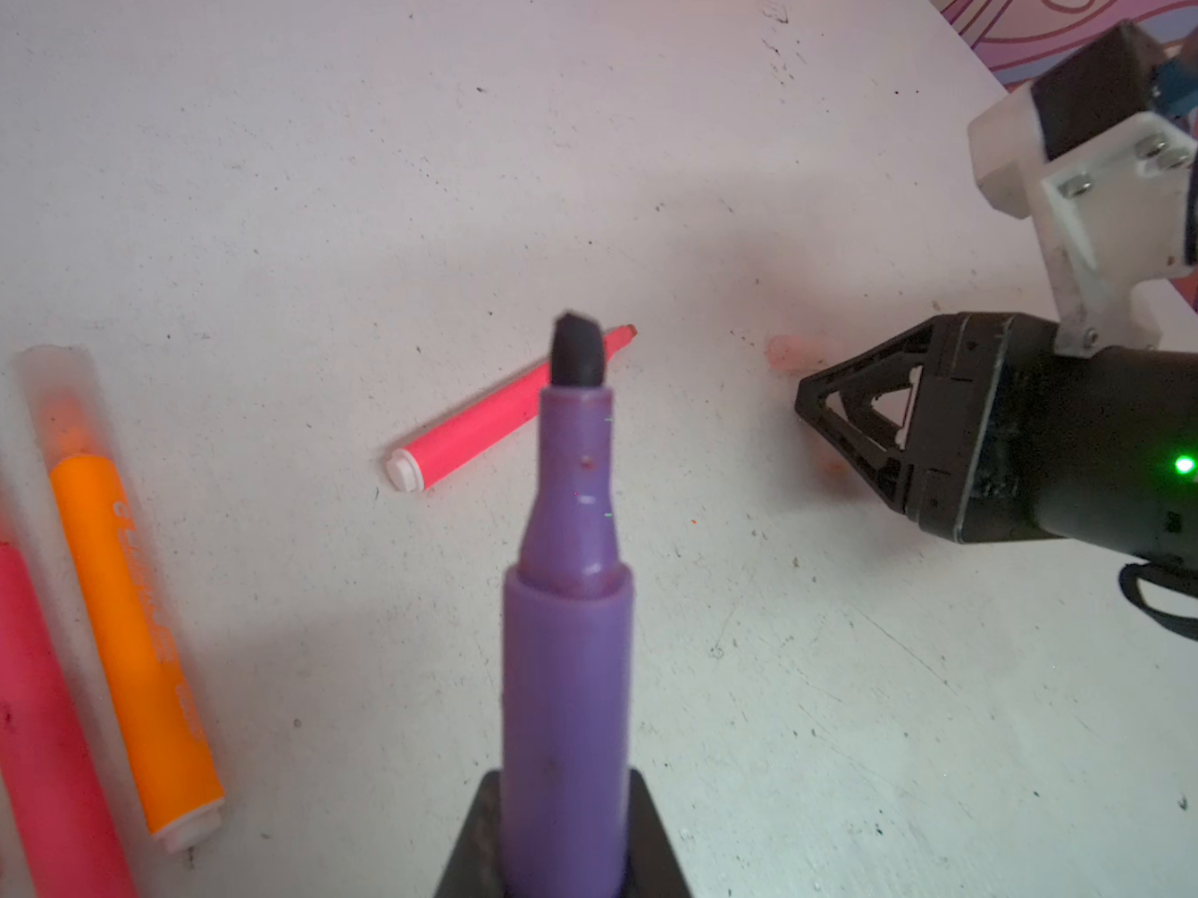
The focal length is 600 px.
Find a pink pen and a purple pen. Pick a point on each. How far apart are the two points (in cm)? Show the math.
Pink pen: at (87, 893), depth: about 12.6 cm
Purple pen: at (569, 580), depth: about 6.1 cm
Difference in the image plane: about 12.4 cm
Depth difference = 12.6 - 6.1 = 6.5 cm
Straight-line distance = sqrt(difference in the image plane^2 + depth difference^2) = sqrt(12.4^2 + 6.5^2) = 14.0 cm
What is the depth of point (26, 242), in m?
0.195
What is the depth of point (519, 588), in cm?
6.2
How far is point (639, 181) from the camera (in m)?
0.317
